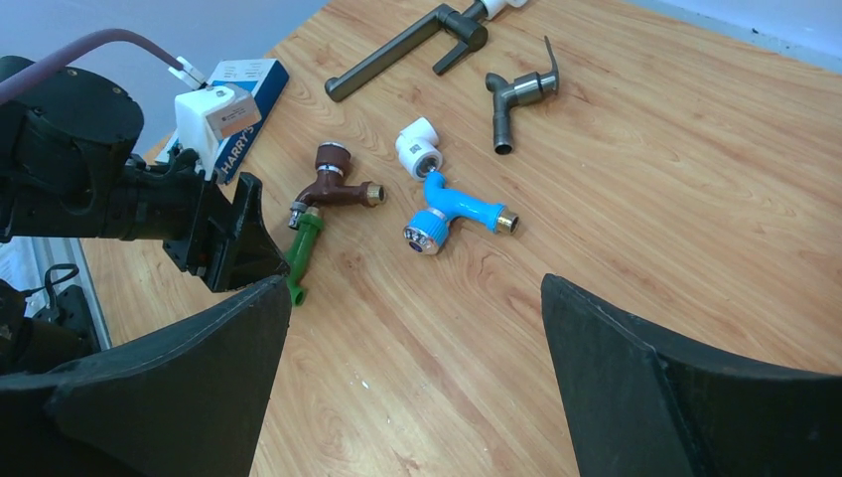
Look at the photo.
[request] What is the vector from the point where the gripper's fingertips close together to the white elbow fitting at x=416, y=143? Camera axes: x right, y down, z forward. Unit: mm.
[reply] [6, -113, 289]
